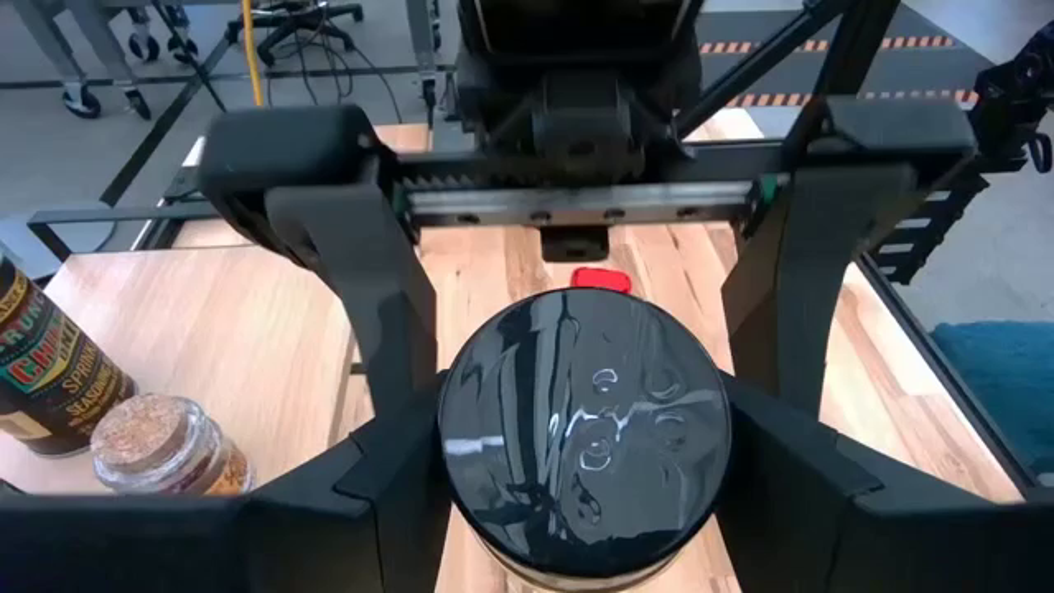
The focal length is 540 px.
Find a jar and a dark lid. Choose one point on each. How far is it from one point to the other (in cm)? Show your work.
Jar: at (162, 450), depth ≈ 19.3 cm
Dark lid: at (587, 427), depth ≈ 8.0 cm
Difference across the image ≈ 14.8 cm
Depth difference = 19.3 - 8.0 = 11.3 cm
Total distance = √(difference across the image² + depth difference²) = √(14.8² + 11.3²) = 18.6 cm
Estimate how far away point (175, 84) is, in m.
2.308
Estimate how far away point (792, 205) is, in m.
0.118
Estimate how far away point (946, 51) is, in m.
2.479
